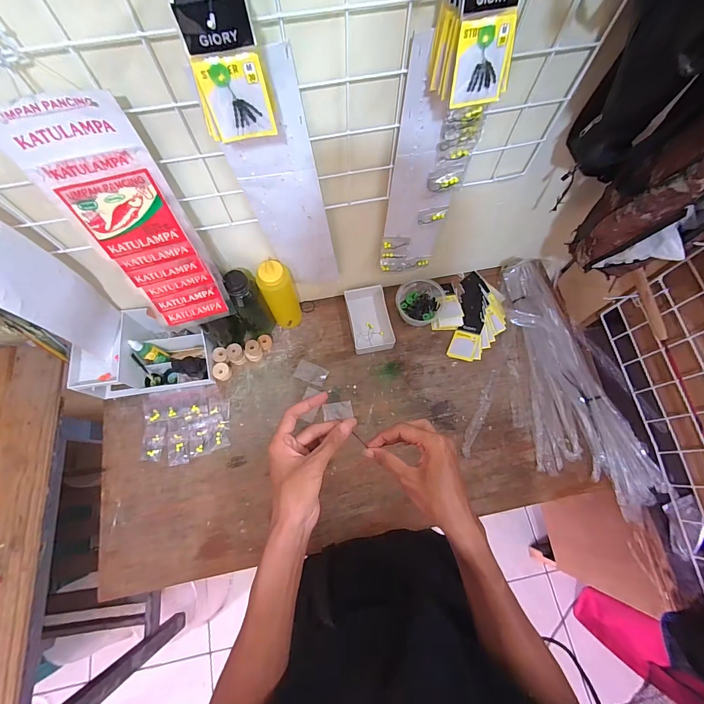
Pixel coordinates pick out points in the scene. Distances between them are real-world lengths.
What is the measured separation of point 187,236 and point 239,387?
0.345 meters

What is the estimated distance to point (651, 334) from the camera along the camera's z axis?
0.647 meters

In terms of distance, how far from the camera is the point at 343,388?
72.4 centimetres

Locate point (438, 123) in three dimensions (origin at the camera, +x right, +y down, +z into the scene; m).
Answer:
(0.101, -0.267, 0.412)

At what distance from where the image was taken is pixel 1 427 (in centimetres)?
62.3

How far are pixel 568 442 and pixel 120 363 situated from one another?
855mm

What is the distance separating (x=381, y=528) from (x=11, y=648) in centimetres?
57.4

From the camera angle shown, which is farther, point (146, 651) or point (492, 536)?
point (492, 536)

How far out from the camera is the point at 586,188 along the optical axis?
61.4 cm

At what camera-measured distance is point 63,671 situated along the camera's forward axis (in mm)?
1057

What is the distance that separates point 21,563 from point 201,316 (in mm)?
470

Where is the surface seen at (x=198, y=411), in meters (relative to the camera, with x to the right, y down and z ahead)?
(-0.306, 0.118, 0.703)

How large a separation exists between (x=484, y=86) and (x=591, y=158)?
0.742 feet

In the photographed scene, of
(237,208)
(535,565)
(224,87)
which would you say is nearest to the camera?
(224,87)

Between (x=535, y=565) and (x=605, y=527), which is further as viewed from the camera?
(x=535, y=565)

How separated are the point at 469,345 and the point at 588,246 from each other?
0.266 meters

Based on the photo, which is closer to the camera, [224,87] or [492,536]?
[224,87]

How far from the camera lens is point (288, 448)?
0.401 meters

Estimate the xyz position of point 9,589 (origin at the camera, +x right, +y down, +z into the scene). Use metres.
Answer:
(-0.521, 0.362, 0.539)

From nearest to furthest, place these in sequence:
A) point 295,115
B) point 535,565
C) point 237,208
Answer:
1. point 295,115
2. point 237,208
3. point 535,565

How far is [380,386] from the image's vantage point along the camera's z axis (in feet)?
2.385

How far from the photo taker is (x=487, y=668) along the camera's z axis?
34.4 centimetres

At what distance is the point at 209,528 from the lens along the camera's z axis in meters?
0.642
